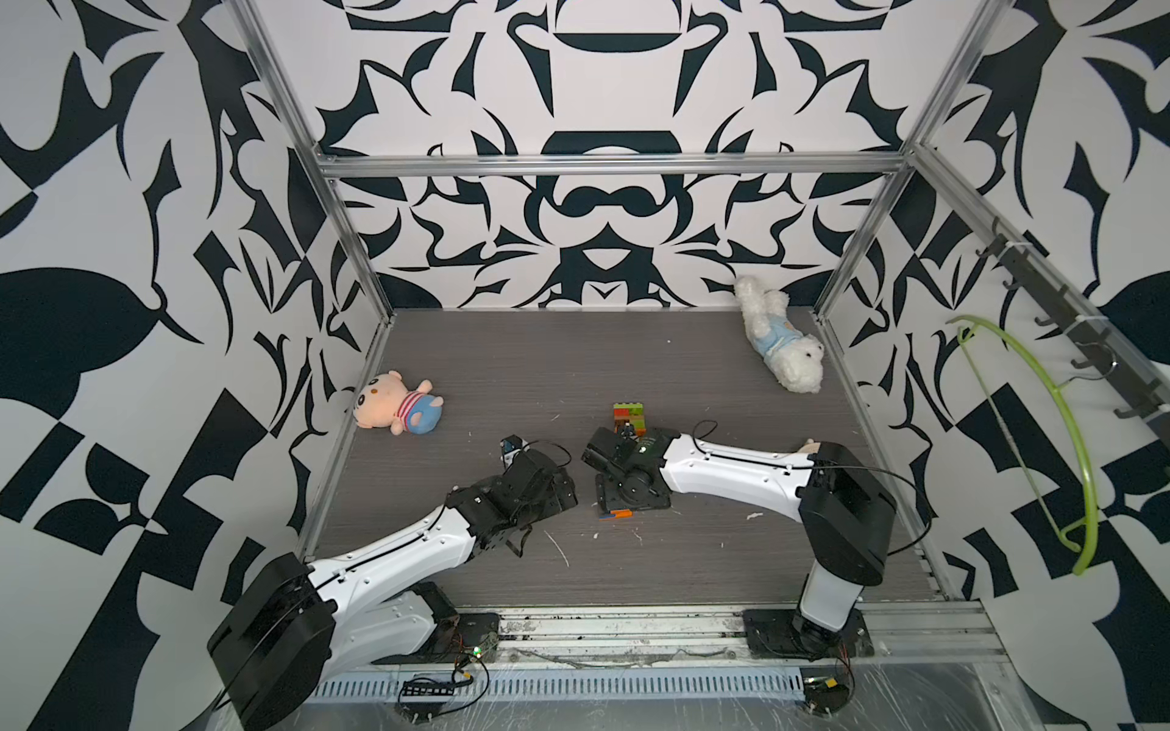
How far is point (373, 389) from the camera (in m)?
0.95
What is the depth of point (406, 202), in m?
1.02
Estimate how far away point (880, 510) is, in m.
0.49
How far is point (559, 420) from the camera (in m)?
1.02
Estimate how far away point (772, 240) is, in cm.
112.5
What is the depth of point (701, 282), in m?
1.22
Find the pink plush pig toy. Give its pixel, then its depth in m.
(382, 399), 0.949 m
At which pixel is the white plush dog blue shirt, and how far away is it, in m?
(794, 356), 1.020 m
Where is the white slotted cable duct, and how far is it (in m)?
(472, 686), 0.708 m
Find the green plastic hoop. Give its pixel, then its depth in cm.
(963, 333), 80.4 cm
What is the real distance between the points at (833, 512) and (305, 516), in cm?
95.1
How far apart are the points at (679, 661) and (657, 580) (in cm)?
12.4
